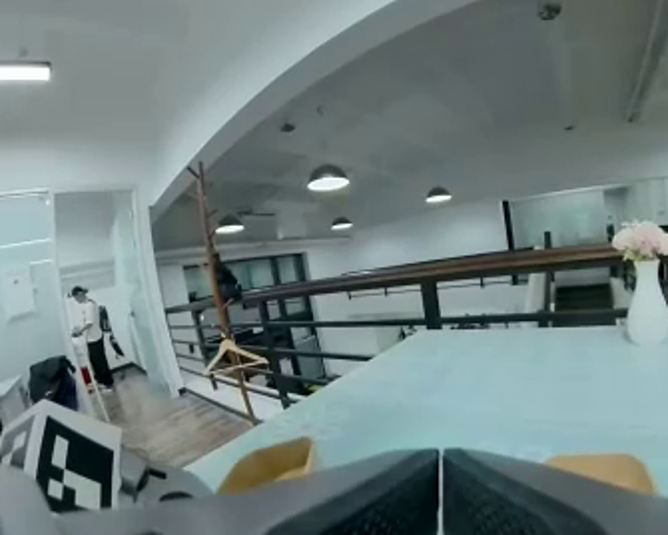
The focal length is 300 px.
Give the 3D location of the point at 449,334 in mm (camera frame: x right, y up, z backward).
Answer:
(368, -219, -910)

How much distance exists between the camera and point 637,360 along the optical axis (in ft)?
1.212

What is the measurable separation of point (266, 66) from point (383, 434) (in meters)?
2.032

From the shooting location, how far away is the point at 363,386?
0.652 metres

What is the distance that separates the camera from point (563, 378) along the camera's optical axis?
0.419 m

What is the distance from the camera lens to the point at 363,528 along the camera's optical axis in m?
0.059

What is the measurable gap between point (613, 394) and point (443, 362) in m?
0.402

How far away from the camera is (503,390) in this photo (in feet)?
1.498

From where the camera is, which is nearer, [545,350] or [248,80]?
[545,350]

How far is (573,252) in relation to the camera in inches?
28.89

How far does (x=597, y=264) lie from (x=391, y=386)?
724 mm

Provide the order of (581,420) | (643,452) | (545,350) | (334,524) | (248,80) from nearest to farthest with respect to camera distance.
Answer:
(334,524), (643,452), (581,420), (545,350), (248,80)

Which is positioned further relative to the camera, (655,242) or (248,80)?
(248,80)

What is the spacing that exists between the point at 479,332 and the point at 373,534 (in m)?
0.909

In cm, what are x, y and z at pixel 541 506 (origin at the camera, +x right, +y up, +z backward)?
(4.3, -5.5, -4.4)

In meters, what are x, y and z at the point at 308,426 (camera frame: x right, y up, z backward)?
(-0.061, -0.287, -0.528)

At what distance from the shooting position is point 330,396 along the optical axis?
647 millimetres

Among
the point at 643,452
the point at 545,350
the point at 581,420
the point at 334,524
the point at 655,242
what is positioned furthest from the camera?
the point at 545,350

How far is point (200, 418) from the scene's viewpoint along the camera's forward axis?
2537 mm

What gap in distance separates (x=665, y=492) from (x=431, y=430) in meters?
0.329

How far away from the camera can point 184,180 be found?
2.990 m

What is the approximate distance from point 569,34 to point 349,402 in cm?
438.1
